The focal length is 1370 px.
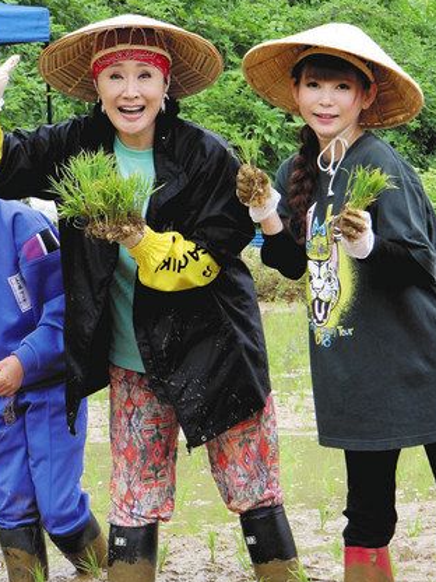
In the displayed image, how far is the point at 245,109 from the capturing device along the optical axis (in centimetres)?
1508

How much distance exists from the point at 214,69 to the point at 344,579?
166 cm

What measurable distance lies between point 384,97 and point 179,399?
3.62ft

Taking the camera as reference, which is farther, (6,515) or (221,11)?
(221,11)

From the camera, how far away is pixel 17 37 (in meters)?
10.7

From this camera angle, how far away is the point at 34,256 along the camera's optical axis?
172 inches

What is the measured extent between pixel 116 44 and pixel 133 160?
36 cm

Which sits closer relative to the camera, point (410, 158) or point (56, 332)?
point (56, 332)

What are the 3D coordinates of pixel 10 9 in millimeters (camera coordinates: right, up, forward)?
(-1623, 2200, 10665)

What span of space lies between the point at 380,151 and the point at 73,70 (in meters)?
1.10

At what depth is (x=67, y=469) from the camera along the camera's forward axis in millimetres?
4398

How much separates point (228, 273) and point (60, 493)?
0.90 meters

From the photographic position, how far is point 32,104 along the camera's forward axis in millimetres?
14039

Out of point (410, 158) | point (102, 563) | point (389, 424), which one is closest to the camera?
point (389, 424)

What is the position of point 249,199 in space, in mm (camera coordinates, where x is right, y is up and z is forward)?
(88, 255, 3821)

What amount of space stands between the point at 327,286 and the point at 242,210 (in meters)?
0.37

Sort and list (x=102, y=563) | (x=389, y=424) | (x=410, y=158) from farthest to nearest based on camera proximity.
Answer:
(x=410, y=158)
(x=102, y=563)
(x=389, y=424)

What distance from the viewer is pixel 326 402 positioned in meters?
3.93

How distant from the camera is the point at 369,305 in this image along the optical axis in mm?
3857

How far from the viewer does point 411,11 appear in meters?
18.4

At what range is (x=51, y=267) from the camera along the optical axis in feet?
14.4

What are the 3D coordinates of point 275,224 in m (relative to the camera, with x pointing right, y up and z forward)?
(0.17, 0.19, 3.90)

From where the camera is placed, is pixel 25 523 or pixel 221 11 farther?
pixel 221 11
